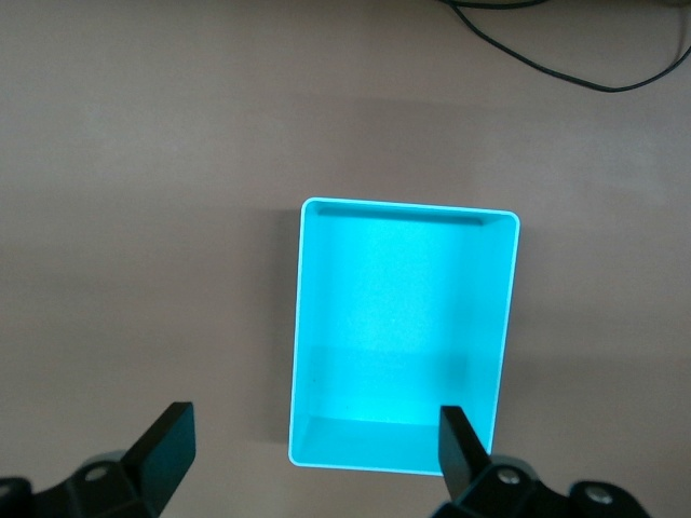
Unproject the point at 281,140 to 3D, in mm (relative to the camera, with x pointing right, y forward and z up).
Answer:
(-88, 553, 159)

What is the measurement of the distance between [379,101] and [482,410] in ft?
1.35

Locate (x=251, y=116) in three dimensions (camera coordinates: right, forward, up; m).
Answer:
(-0.128, 0.550, 0.191)

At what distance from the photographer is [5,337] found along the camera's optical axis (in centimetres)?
58.8

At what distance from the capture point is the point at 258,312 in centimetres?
58.0

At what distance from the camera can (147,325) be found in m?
0.58

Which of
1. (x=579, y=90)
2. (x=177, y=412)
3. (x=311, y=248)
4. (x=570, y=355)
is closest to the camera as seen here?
(x=177, y=412)

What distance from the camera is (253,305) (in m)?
0.58

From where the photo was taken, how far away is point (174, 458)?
132 mm

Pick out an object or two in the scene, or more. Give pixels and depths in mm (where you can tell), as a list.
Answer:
- black cable (558, 75)
- bin (402, 336): 578 mm

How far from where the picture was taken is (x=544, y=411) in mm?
590

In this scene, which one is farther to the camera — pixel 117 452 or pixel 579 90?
pixel 117 452

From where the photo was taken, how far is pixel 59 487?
10.3cm

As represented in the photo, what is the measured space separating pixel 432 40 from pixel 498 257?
29.3 centimetres

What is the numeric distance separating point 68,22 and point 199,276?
0.37 m

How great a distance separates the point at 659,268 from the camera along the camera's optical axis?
1.858 ft

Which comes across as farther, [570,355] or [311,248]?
[570,355]

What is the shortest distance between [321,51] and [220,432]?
0.55m
